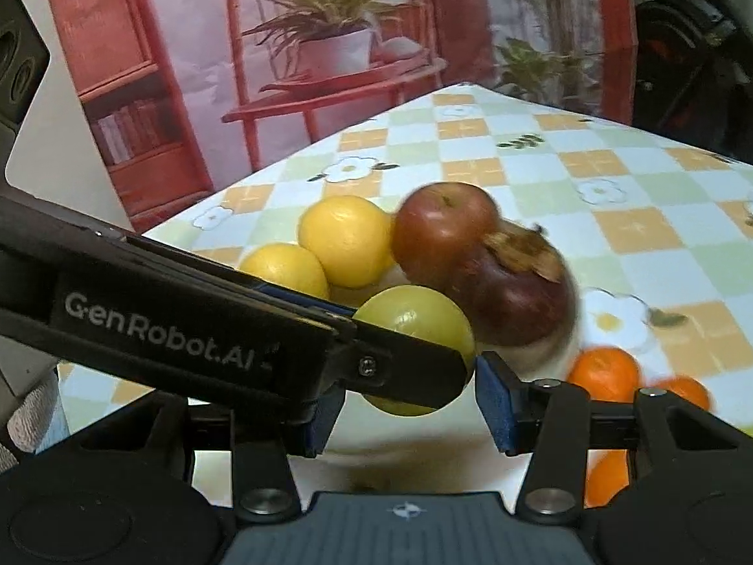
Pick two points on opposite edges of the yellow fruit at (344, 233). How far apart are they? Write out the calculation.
True size ≈ 5.6 cm
Edges: (342, 196), (347, 287)
Size in pixels = √((347 - 342)² + (287 - 196)²) = 91 px
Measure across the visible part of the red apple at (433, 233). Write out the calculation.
True size ≈ 6.4 cm
Edges: (402, 270), (474, 185)
Size in pixels = √((474 - 402)² + (270 - 185)²) = 111 px
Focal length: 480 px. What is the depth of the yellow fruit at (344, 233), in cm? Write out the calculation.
Distance = focal length · true size / size in pixels = 480 · 5.6 / 91 = 29.5 cm
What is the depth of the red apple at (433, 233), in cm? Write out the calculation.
Distance = focal length · true size / size in pixels = 480 · 6.4 / 111 = 27.7 cm
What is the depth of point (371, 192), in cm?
42.0
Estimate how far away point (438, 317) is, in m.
0.138
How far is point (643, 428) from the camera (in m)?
0.074
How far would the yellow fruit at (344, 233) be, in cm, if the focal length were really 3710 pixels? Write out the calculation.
Distance = focal length · true size / size in pixels = 3710 · 5.6 / 91 = 228.3 cm
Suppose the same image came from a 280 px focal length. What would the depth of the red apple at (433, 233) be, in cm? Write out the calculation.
Distance = focal length · true size / size in pixels = 280 · 6.4 / 111 = 16.1 cm
